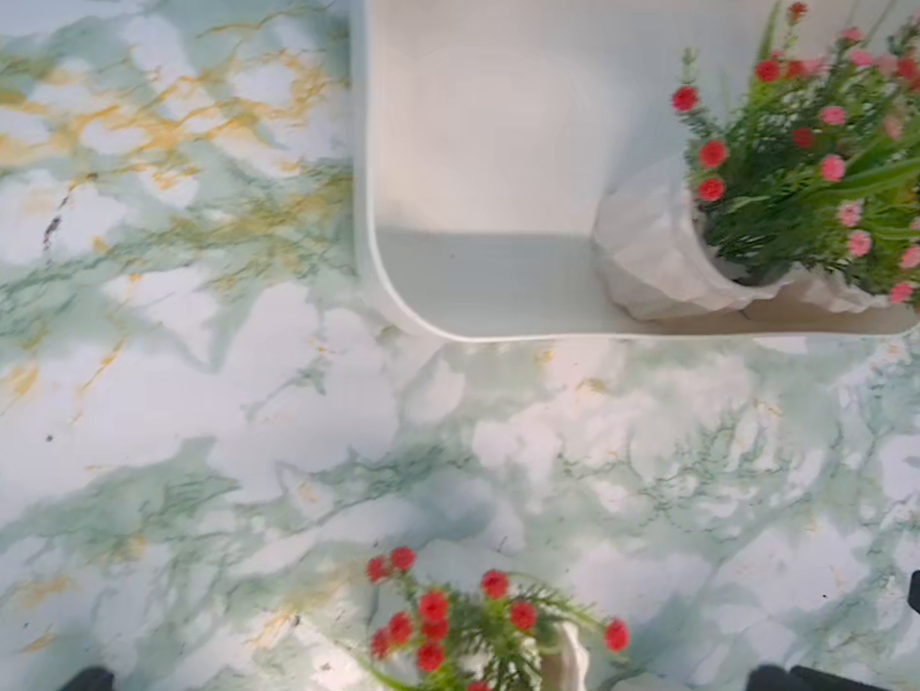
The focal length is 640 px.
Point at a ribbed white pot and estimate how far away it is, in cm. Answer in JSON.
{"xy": [664, 275], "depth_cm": 35.2}
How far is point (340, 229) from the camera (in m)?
0.357
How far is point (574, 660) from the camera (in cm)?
27.4
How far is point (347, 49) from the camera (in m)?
0.364
